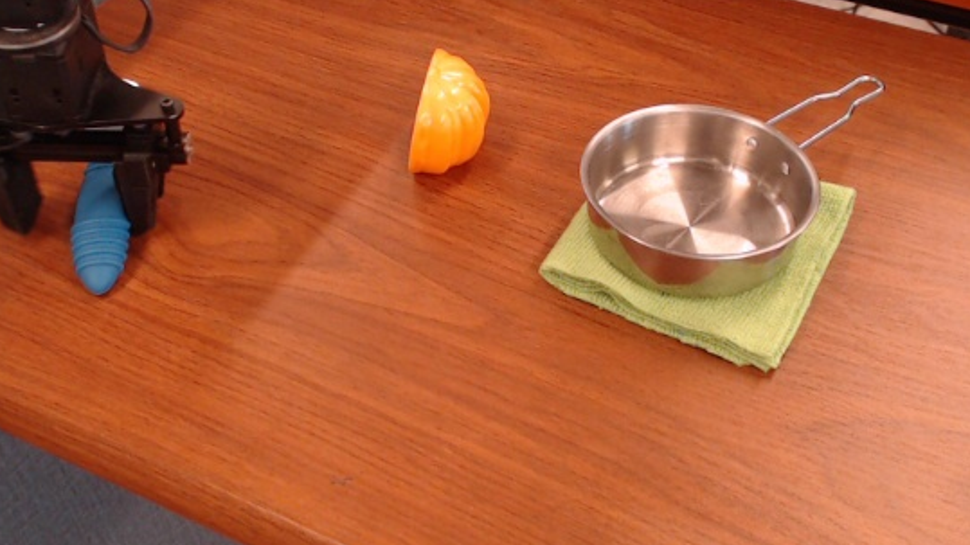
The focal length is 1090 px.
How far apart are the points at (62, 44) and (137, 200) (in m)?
0.082
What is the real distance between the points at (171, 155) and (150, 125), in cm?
1.5
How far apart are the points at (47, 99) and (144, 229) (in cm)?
7.7
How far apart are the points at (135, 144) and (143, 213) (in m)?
0.036
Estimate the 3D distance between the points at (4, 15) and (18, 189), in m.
0.102
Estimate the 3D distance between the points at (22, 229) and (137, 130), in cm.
7.7
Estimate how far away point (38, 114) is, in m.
0.434
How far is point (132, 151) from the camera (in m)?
0.451
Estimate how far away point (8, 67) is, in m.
0.416
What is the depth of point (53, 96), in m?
0.427
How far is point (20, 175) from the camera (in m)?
0.477
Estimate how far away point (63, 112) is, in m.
0.434
